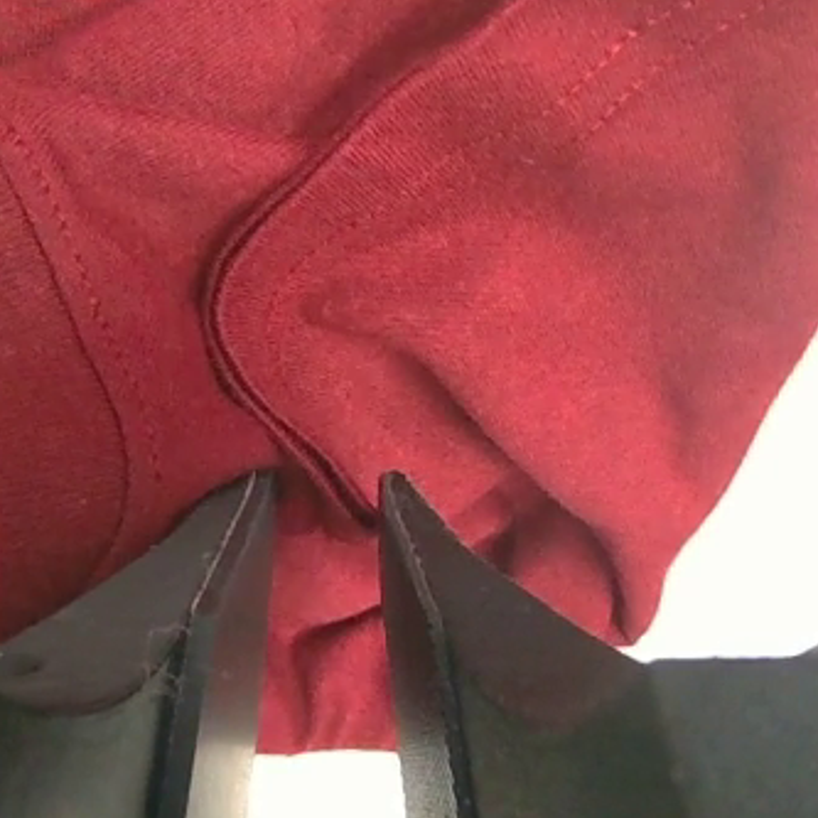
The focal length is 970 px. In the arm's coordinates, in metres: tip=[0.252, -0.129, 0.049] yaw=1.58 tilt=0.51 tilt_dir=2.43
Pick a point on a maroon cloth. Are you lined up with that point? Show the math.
Maroon cloth: at (87, 146)
Going straight down, the gripper lands at: (296, 451)
Error right in the image ≈ -0.027 m
Error up in the image ≈ 0.051 m
Image right, in the arm's axes = (cos(yaw), sin(yaw)) = (cos(1.58), sin(1.58)) = (-0.009, 1.000)
Image up, in the arm's axes = (-sin(yaw), cos(yaw)) = (-1.000, -0.009)
Move = error right * image right + error up * image up = -0.027 * (-0.009, 1.000) + 0.051 * (-1.000, -0.009) = (-0.051, -0.027) m
New position = tip + move = (0.252, -0.129) + (-0.051, -0.027) = (0.201, -0.156) m
Distance to move = sqrt((-0.051)^2 + (-0.027)^2) = 0.058 m
Lined up (within 0.02 m)? 0.058 >= 0.02, so no
